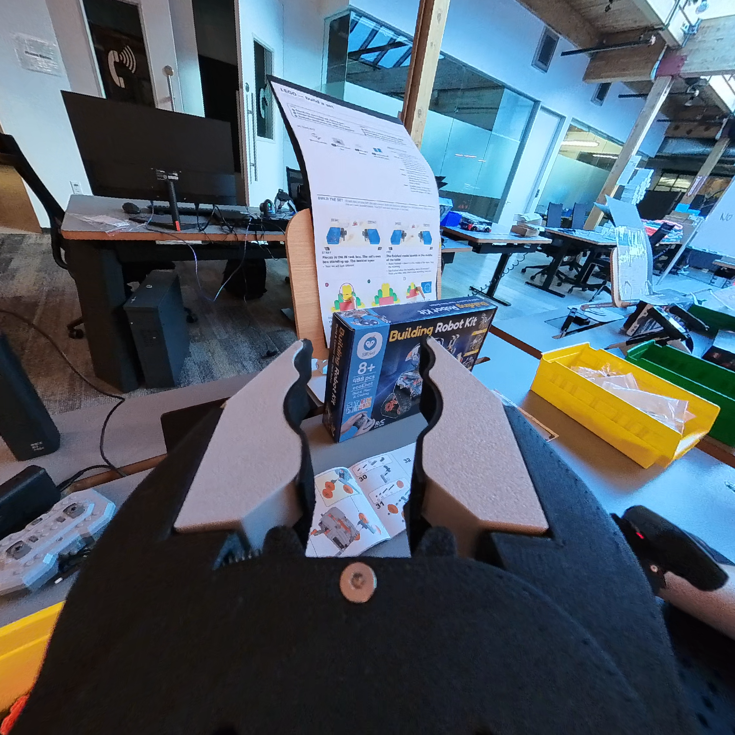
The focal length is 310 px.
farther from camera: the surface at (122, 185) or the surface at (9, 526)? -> the surface at (122, 185)
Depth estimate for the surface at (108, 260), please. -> 4.2 feet
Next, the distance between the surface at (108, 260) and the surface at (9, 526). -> 4.3 feet
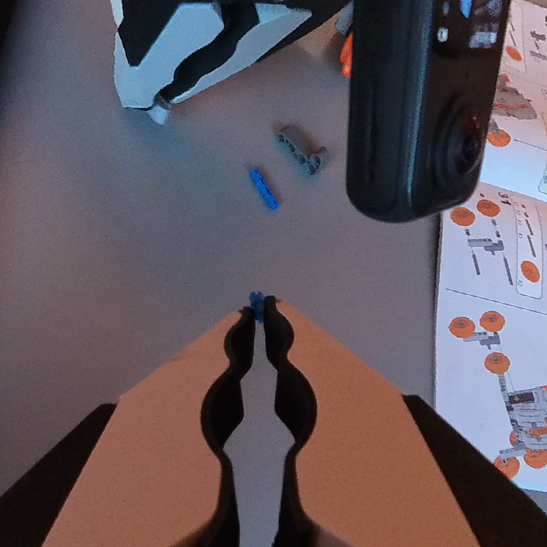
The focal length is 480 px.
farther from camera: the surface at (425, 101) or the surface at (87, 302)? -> the surface at (87, 302)
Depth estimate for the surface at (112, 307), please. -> 0.7 feet
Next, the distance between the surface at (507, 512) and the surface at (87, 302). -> 0.6 feet
